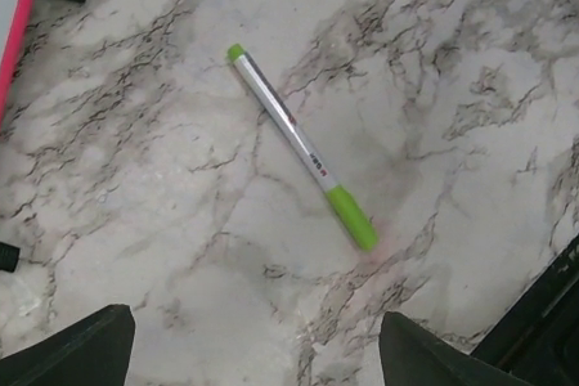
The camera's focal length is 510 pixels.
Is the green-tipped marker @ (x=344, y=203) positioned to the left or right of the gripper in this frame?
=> right
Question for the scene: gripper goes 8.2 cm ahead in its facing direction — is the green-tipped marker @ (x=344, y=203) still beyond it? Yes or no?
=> yes
